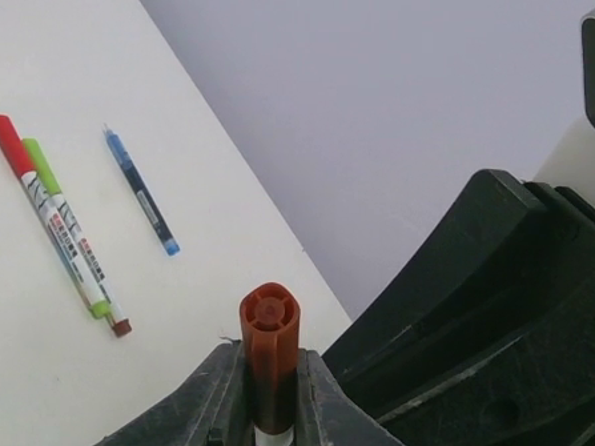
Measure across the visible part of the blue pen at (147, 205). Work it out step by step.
Actual size ≈ 11.9 cm
Opposite edges: (106, 127), (174, 254)
Size in pixels = √((174 − 106)² + (254 − 127)²) = 144 px
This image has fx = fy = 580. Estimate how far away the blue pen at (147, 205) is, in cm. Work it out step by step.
Depth = focal length × actual size / size in pixels = 580 × 11.9 / 144 = 47.9 cm
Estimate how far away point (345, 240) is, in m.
0.750
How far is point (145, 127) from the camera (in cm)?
54.1
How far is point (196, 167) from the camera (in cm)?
58.9
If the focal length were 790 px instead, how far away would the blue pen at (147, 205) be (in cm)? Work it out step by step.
Depth = focal length × actual size / size in pixels = 790 × 11.9 / 144 = 65.3 cm
